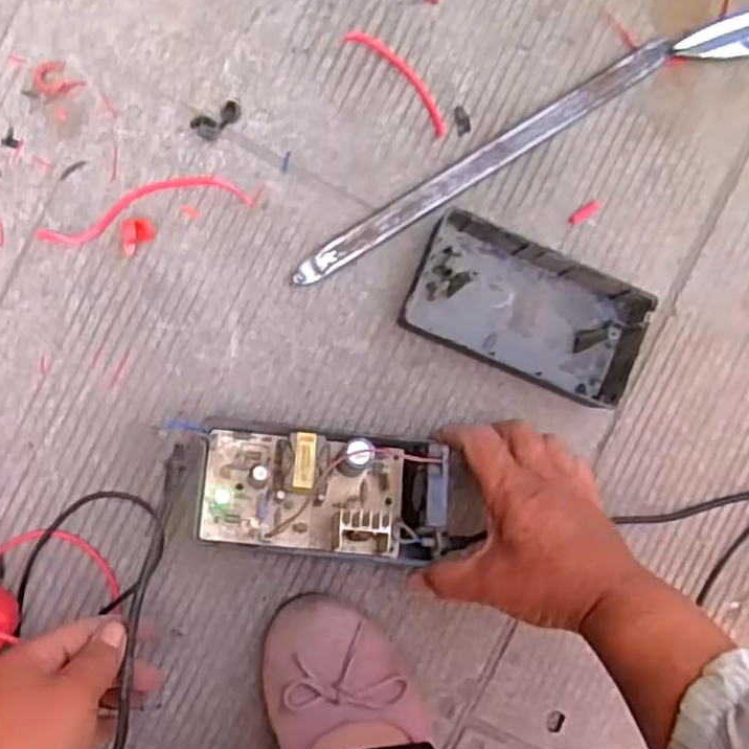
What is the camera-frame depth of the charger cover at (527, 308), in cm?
47.8
